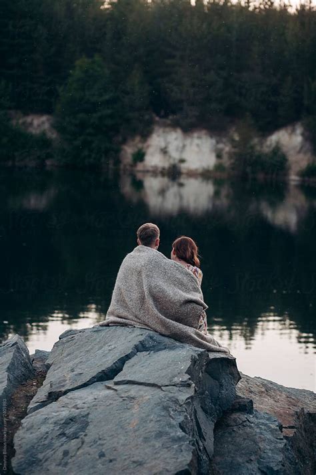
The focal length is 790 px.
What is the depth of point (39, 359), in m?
8.992
